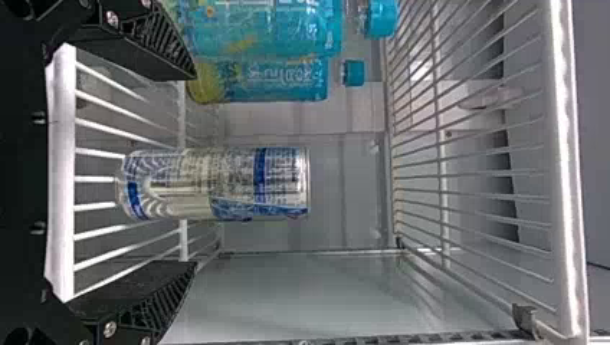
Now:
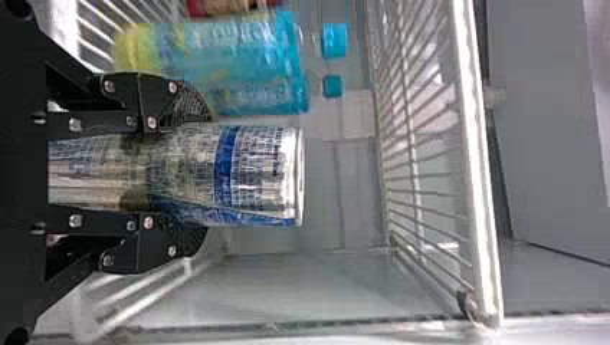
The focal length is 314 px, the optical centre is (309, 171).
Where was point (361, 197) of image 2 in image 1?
[366, 195]
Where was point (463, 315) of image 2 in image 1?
[525, 334]
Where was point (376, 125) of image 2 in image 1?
[386, 120]
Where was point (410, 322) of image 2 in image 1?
[467, 341]
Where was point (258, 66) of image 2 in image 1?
[292, 37]
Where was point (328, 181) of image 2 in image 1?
[332, 177]
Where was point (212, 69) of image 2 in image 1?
[239, 34]
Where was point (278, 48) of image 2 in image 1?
[321, 15]
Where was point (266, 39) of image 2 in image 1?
[308, 2]
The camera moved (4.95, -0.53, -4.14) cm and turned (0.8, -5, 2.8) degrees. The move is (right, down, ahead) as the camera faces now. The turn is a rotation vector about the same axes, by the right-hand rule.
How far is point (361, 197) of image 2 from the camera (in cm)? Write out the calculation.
Match in image 1: (366, 195)
Lens distortion: small
Corrected for the turn = (366, 195) rotated by (-0.8, 5, -2.8) degrees = (396, 196)
Shift in x = 396 − 361 = 35 px
Pixels from centre = 396 − 309 = 87 px
Depth = (focal length × move right − pixels from centre × move ahead) / shift = (314 × 4.95 − 87 × (-4.14)) / 35 = (1554.3 − (-360.18)) / 35 = 1914.48 / 35 = 54.7 cm
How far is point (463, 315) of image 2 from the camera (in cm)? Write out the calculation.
Match in image 1: (525, 334)
Lens distortion: small
Corrected for the turn = (525, 334) rotated by (-0.8, 5, -2.8) degrees = (579, 339)
Shift in x = 579 − 463 = 116 px
Pixels from centre = 579 − 309 = 270 px
Depth = (focal length × move right − pixels from centre × move ahead) / shift = (314 × 4.95 − 270 × (-4.14)) / 116 = (1554.3 − (-1117.8)) / 116 = 2672.1 / 116 = 23.0 cm
